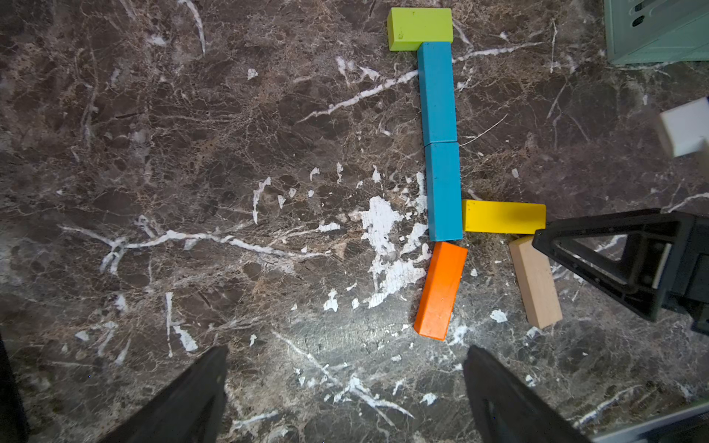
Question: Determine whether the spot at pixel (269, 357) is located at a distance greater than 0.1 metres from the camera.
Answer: yes

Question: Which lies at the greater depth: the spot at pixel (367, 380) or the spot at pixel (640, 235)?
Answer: spot at pixel (367, 380)

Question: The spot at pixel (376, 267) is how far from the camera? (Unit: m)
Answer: 0.252

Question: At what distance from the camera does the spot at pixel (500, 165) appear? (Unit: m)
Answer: 0.270

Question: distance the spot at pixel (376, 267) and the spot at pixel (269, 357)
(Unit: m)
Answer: 0.132

